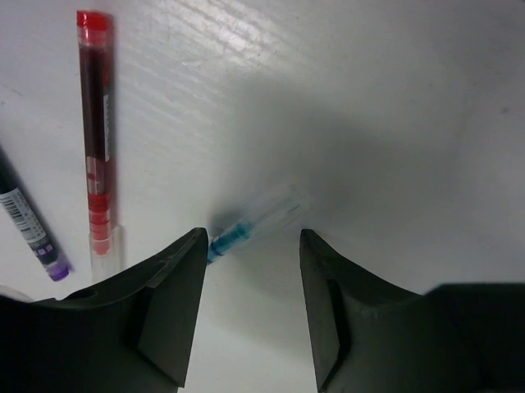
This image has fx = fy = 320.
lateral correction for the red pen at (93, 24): Left
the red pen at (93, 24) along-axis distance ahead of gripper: 0.04 m
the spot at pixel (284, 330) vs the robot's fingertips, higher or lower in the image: Lower
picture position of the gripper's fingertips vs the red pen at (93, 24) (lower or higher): Lower
